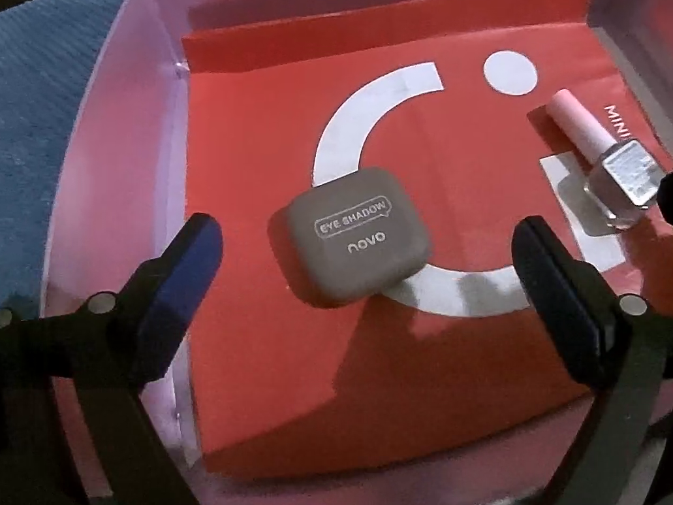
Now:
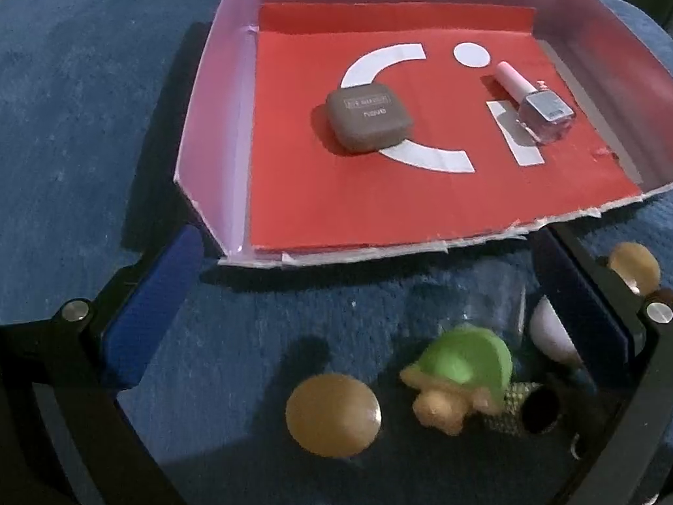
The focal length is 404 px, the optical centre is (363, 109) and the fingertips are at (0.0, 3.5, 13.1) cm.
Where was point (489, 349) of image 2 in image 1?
out of view
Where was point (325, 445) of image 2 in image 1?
out of view
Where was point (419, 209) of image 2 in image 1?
[446, 393]
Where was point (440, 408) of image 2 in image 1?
out of view
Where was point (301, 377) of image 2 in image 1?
out of view
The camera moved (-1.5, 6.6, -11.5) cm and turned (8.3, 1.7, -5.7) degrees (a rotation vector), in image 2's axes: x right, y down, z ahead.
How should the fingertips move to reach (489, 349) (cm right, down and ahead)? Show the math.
In image 1: out of view, so can't triangulate
Depth ≈ 13.6 cm
Right of the camera ≈ 5.1 cm
Down from the camera ≈ 9.6 cm
From the fingertips = (right, down, depth) - fingertips = (5.1, 9.6, 13.6) - (0.0, 3.5, 13.1) = (5.1, 6.1, 0.5) cm
Between the fingers? no
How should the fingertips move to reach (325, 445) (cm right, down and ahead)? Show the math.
In image 1: out of view, so can't triangulate
Depth ≈ 11.6 cm
Right of the camera ≈ -1.5 cm
Down from the camera ≈ 13.0 cm
From the fingertips = (right, down, depth) - fingertips = (-1.5, 13.0, 11.6) - (0.0, 3.5, 13.1) = (-1.5, 9.5, -1.5) cm
Between the fingers? no
